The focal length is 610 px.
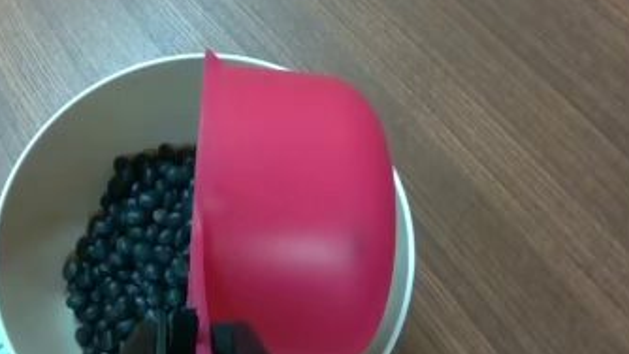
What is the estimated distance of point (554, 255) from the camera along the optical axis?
0.359 meters

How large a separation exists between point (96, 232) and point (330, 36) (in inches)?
8.15

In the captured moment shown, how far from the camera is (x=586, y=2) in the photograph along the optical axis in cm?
43.0

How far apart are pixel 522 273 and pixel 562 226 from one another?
36 millimetres

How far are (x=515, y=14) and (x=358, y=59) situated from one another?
10.8 centimetres

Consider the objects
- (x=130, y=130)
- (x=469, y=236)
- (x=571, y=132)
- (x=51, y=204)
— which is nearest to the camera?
(x=51, y=204)

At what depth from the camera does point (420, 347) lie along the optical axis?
333mm

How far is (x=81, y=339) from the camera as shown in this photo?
266mm

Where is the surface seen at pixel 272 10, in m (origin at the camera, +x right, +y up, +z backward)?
(-0.029, 0.114, -0.414)

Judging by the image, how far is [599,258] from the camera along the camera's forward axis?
0.360 metres

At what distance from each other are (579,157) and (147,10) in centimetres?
28.5

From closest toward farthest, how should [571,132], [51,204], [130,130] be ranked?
[51,204], [130,130], [571,132]

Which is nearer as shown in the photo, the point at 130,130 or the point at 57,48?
the point at 130,130

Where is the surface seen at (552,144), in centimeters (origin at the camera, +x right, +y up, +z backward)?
(13.5, 2.0, -38.6)

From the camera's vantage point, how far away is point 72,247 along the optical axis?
0.287m

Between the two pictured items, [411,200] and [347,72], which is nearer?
[411,200]

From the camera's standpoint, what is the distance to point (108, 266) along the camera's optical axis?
278 millimetres

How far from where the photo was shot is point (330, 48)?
1.327 feet

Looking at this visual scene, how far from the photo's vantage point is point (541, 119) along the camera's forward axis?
39.2 cm

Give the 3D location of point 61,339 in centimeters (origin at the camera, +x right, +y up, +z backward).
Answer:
(-11.0, -7.2, -25.6)

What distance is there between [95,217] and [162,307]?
0.063 m

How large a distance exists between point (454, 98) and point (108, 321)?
0.244 meters

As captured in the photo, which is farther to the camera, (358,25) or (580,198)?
(358,25)
